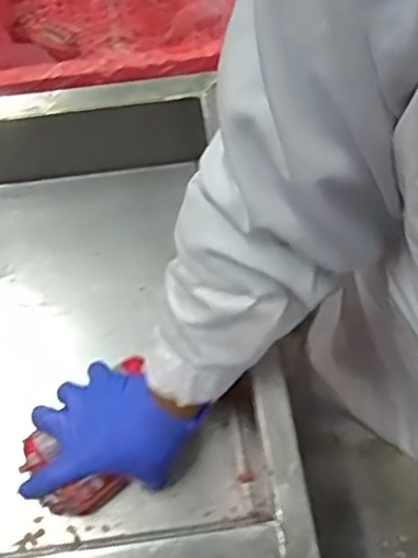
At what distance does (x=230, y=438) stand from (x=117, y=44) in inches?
21.23

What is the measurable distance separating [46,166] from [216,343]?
35.5 centimetres

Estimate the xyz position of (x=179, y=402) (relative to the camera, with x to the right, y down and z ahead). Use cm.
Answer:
(-2.3, 8.6, 50.9)

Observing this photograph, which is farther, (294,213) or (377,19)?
(294,213)

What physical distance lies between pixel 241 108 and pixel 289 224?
67mm

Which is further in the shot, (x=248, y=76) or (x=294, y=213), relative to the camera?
(x=294, y=213)

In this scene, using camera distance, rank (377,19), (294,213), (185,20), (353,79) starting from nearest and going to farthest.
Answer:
(377,19) → (353,79) → (294,213) → (185,20)

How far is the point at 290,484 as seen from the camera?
52.7 centimetres

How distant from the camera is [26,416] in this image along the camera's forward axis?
65.7 centimetres

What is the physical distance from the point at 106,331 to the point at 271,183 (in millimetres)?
368

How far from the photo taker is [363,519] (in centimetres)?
119.0

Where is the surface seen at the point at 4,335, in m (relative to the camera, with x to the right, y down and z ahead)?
(-0.201, 0.053, 0.673)

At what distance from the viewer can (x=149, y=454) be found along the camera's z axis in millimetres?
570

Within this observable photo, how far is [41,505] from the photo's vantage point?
0.630 m

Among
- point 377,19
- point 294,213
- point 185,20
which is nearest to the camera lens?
point 377,19

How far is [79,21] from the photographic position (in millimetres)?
903

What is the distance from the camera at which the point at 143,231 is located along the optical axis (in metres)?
0.704

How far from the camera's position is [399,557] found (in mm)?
1189

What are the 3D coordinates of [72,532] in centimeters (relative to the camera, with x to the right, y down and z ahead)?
(-12.0, 21.6, 62.5)

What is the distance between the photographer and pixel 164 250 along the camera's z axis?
699 millimetres

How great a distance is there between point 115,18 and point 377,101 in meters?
0.734

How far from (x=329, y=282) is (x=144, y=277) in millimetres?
316
